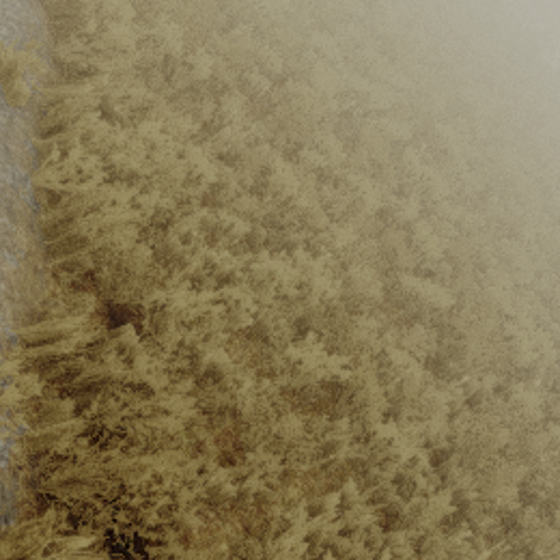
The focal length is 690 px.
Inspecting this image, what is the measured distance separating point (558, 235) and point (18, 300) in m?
10.8

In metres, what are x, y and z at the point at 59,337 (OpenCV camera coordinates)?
(-1.36, 0.32, 4.75)

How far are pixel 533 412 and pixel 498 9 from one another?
74.6 feet

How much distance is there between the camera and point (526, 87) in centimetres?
2043

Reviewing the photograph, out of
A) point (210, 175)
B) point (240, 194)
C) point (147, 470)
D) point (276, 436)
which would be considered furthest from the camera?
point (240, 194)

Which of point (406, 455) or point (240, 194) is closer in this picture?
point (406, 455)

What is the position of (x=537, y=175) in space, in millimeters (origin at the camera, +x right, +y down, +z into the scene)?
(6106, -2486, 15378)

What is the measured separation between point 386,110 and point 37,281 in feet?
24.7

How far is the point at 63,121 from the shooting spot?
5.80 meters

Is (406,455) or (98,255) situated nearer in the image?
(98,255)

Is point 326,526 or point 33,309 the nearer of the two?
point 33,309

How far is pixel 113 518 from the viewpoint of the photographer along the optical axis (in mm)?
4444

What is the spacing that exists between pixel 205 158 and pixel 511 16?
2564 centimetres

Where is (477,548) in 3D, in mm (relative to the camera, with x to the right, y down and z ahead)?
(1912, 2498, 6688)

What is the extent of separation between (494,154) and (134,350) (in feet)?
33.9

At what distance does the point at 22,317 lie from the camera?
4.77m

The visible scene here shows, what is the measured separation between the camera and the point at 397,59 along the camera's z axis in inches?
515

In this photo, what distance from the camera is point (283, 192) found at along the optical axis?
7362 millimetres

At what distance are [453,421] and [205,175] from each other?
3675 millimetres

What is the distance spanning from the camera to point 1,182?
5003mm

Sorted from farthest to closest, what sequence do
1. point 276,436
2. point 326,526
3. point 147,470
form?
1. point 276,436
2. point 326,526
3. point 147,470

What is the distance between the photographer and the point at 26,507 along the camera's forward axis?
4253 mm

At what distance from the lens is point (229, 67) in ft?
28.1
